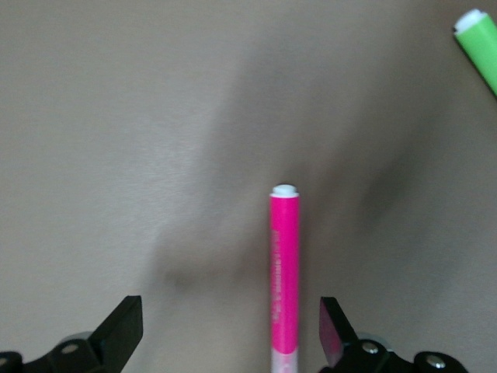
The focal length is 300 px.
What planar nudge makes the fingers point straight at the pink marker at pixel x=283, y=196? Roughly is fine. Pointing the fingers straight at the pink marker calls for a shift of 3 cm right and 6 cm up.
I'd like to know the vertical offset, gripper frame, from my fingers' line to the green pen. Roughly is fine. The up/down move of the end effector in its own frame that lines it up with the green pen is 14 cm up.
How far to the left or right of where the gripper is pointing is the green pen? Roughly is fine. With respect to the gripper tips, the lateral displacement of the green pen is 13 cm right.
